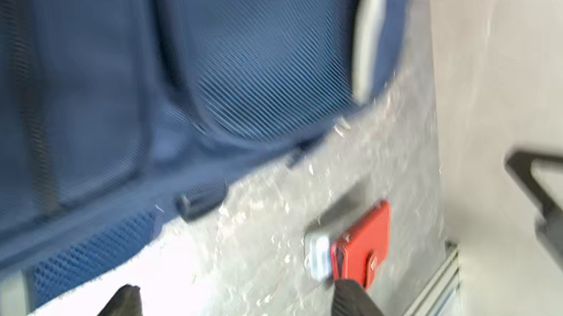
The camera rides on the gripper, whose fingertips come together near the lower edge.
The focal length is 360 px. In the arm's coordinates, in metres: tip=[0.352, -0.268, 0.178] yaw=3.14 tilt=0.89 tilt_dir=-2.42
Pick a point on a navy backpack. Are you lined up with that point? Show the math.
Navy backpack: pixel (58, 6)
Going straight down, the gripper lands at: (86, 232)
Gap right in the image: about -0.030 m
Gap up in the image: about 0.085 m
Image right, in the arm's axes = (cos(yaw), sin(yaw)) = (cos(3.14), sin(3.14)) = (-1.000, 0.002)
Image up, in the arm's axes = (-sin(yaw), cos(yaw)) = (-0.002, -1.000)
Move = gap right * image right + gap up * image up = -0.030 * (-1.000, 0.002) + 0.085 * (-0.002, -1.000) = (0.030, -0.085) m
Goal = tip + move = (0.352, -0.268) + (0.030, -0.085) = (0.382, -0.353) m
Length of the move = sqrt(0.030^2 + (-0.085)^2) = 0.090 m
Lined up (within 0.02 m)? 0.090 >= 0.02, so no
